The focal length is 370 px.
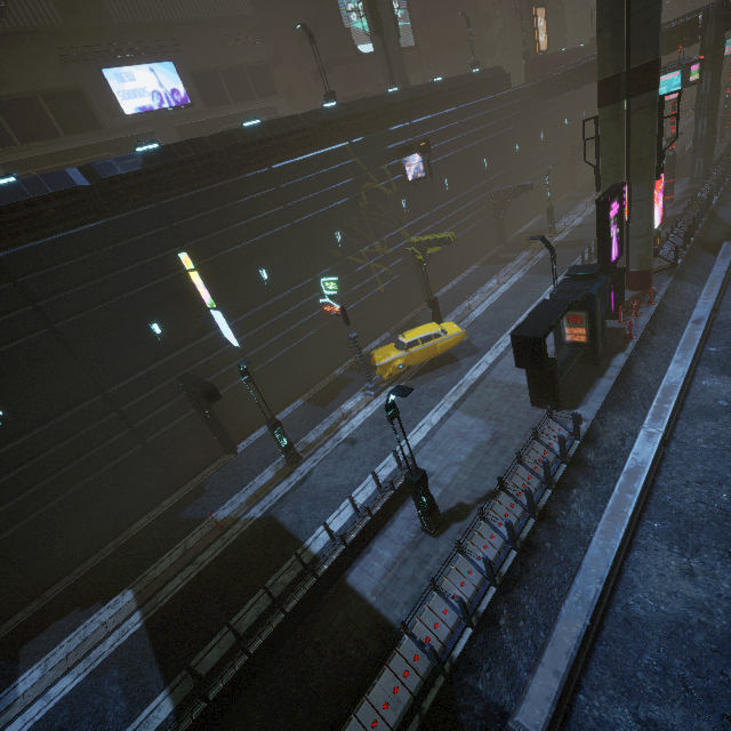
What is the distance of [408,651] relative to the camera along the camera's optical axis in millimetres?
8508

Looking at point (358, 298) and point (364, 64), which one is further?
point (364, 64)

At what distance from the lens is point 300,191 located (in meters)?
20.2

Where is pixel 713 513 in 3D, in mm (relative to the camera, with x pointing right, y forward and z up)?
(9954, 10461, -4233)

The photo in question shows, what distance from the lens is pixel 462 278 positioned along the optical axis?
30.6 m

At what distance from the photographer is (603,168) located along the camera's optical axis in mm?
17938

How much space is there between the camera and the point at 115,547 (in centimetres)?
1596

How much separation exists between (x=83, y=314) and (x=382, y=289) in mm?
16775

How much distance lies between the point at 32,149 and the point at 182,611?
29329 millimetres

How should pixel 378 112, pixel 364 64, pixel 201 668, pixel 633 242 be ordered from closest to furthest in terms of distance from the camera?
pixel 201 668
pixel 633 242
pixel 378 112
pixel 364 64

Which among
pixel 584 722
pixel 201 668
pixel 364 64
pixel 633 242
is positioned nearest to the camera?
pixel 584 722

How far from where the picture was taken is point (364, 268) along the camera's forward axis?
24.1 metres

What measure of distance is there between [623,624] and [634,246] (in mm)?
17572

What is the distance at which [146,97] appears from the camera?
2717 centimetres

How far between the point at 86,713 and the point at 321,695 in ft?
23.7

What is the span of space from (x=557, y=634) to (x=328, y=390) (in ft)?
50.9

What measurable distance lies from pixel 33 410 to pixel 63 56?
28144mm

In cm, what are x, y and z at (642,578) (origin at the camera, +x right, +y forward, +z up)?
(735, 970, -565)

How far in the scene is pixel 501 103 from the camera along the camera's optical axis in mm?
32125

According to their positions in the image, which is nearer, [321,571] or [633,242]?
[321,571]

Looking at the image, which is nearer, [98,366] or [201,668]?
[201,668]

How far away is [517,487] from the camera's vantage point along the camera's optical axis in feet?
37.1

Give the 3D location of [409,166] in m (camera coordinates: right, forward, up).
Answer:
(2.89, 24.02, 13.10)
